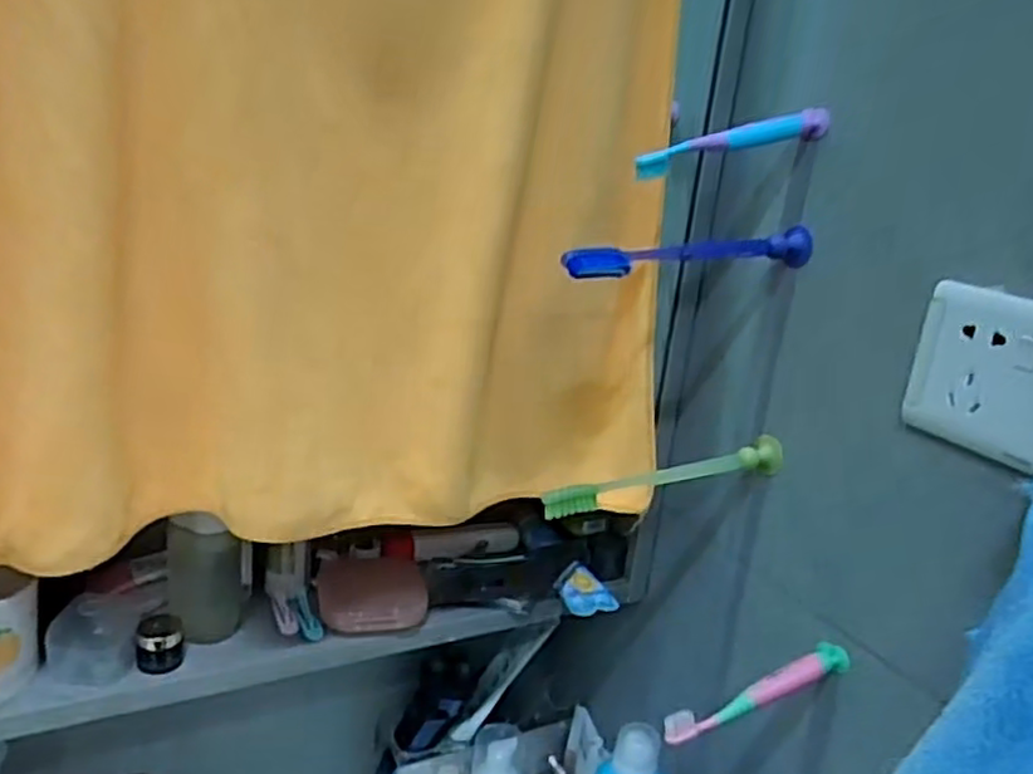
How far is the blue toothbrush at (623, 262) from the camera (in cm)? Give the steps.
Edge pixels: (565, 271), (813, 245)
Physical span across the view ≈ 15.5 cm
Span in pixels = √((813 - 565)² + (271 - 245)²) = 249 px
Focal length ≈ 820 px
Distance = focal length × physical span / span in pixels = 820 × 15.5 / 249 = 51.0 cm
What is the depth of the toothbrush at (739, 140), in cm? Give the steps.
Edge pixels: (635, 166), (830, 119)
Physical span across the view ≈ 12.5 cm
Span in pixels = √((830 - 635)² + (166 - 119)²) = 201 px
Distance = focal length × physical span / span in pixels = 820 × 12.5 / 201 = 51.0 cm
